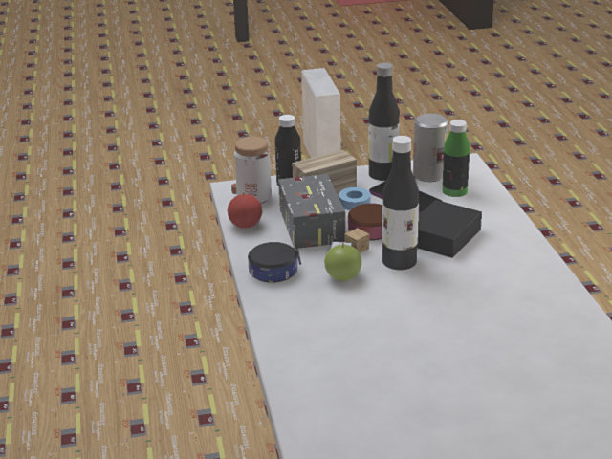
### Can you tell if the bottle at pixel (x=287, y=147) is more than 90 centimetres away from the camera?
yes

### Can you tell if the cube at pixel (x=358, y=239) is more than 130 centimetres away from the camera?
yes

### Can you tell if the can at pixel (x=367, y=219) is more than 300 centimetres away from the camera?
no

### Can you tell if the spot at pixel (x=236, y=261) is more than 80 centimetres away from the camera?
yes

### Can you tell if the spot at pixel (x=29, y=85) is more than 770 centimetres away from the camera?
no

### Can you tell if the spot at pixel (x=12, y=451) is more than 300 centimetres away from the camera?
no

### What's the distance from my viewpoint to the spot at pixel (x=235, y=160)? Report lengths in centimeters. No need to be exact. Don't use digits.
one hundred ninety-nine centimetres

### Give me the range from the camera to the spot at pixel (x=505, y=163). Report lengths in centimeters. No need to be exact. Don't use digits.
three hundred sixty-four centimetres

